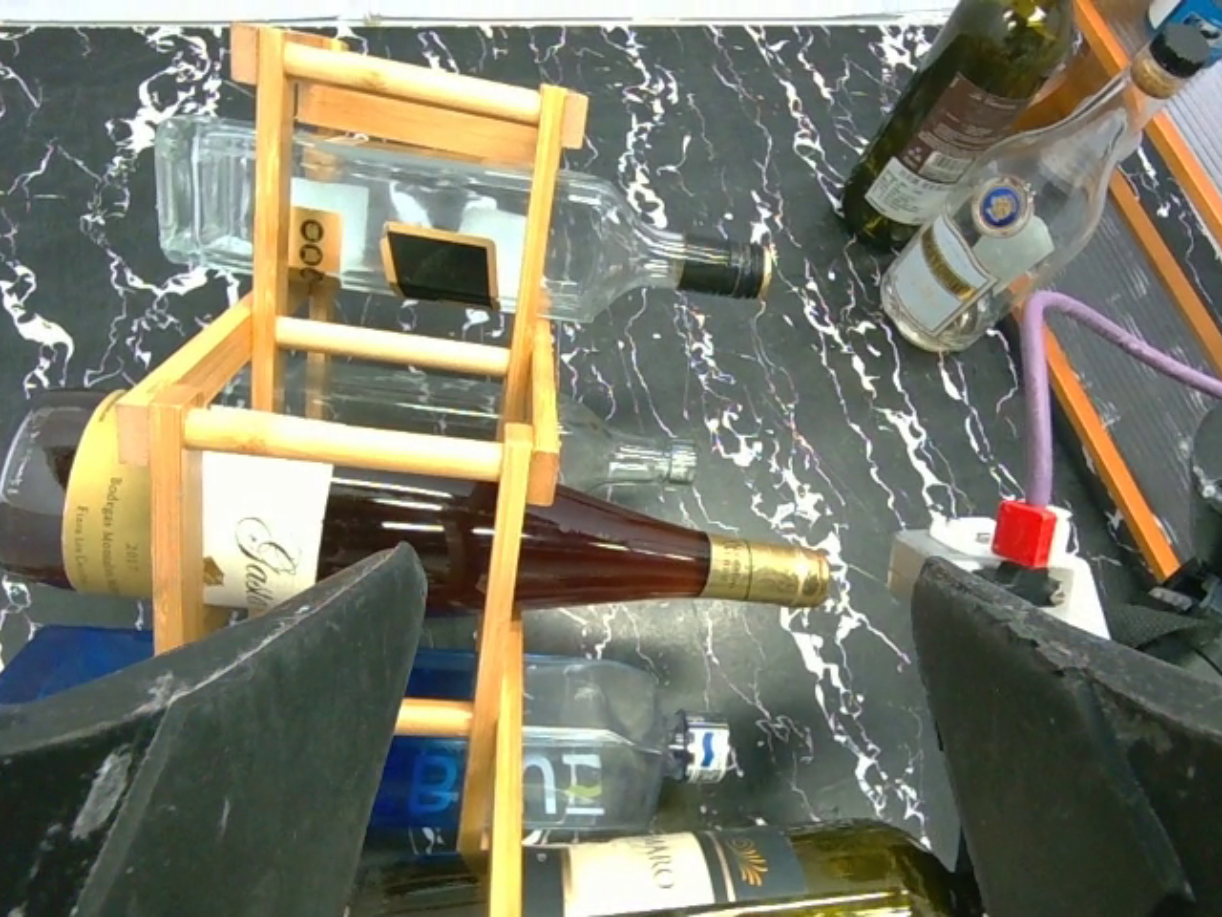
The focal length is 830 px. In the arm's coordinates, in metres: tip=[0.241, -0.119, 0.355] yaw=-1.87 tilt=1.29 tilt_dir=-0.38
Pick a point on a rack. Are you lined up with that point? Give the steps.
Rack: at (428, 109)
Where the gripper would land if lowered straight down: (502, 733)
Offset right in the picture ≈ -0.066 m
Offset up in the picture ≈ 0.223 m
Picture right, in the arm's axes = (cos(yaw), sin(yaw)) = (cos(-1.87), sin(-1.87)) = (-0.295, -0.956)
Picture up, in the arm's axes = (-sin(yaw), cos(yaw)) = (0.956, -0.295)
Move = offset right × picture right + offset up × picture up = -0.066 × (-0.295, -0.956) + 0.223 × (0.956, -0.295) = (0.233, -0.003) m
Goal = tip + move = (0.241, -0.119) + (0.233, -0.003) = (0.474, -0.122) m
Length of the move = √(0.233² + (-0.003)²) = 0.233 m
Lined up (within 0.02 m)? 0.233 ≥ 0.02, so no
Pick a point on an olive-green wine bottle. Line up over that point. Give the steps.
Olive-green wine bottle: at (848, 868)
Where the gripper would land if lowered straight down: (502, 733)
Offset right in the picture ≈ 0.111 m
Offset up in the picture ≈ -0.059 m
Picture right, in the arm's axes = (cos(yaw), sin(yaw)) = (cos(-1.87), sin(-1.87)) = (-0.295, -0.956)
Picture up, in the arm's axes = (-sin(yaw), cos(yaw)) = (0.956, -0.295)
Move = offset right × picture right + offset up × picture up = 0.111 × (-0.295, -0.956) + (-0.059) × (0.956, -0.295) = (-0.089, -0.089) m
Goal = tip + move = (0.241, -0.119) + (-0.089, -0.089) = (0.152, -0.208) m
Length of the move = √((-0.089)² + (-0.089)²) = 0.126 m
Lined up before the move (within 0.02 m)? 0.126 ≥ 0.02, so no
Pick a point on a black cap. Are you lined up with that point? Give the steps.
Black cap: at (1180, 48)
Where the gripper would land if lowered straight down: (502, 733)
Offset right in the picture ≈ 0.292 m
Offset up in the picture ≈ 0.317 m
Picture right, in the arm's axes = (cos(yaw), sin(yaw)) = (cos(-1.87), sin(-1.87)) = (-0.295, -0.956)
Picture up, in the arm's axes = (-sin(yaw), cos(yaw)) = (0.956, -0.295)
Move = offset right × picture right + offset up × picture up = 0.292 × (-0.295, -0.956) + 0.317 × (0.956, -0.295) = (0.217, -0.373) m
Goal = tip + move = (0.241, -0.119) + (0.217, -0.373) = (0.458, -0.492) m
Length of the move = √(0.217² + (-0.373)²) = 0.432 m
Lined up (within 0.02 m)? 0.432 ≥ 0.02, so no
